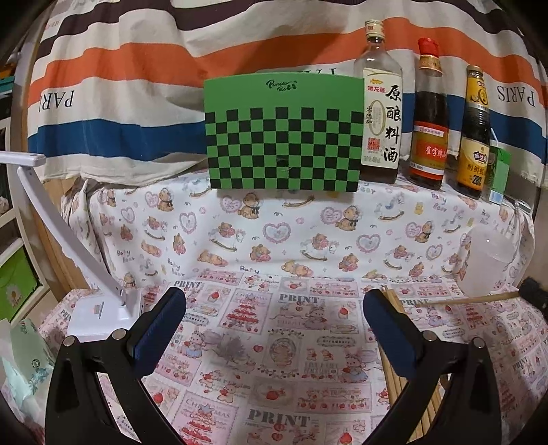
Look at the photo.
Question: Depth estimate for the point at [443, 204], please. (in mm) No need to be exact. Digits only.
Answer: 237

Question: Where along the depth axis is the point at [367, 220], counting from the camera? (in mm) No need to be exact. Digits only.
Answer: 268

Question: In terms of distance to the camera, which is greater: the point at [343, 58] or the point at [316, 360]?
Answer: point at [343, 58]

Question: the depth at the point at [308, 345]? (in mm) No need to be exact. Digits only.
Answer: 207

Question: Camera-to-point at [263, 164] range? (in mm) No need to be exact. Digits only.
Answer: 226

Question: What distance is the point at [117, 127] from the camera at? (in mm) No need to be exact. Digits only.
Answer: 240

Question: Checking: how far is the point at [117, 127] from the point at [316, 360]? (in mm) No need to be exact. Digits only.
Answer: 425

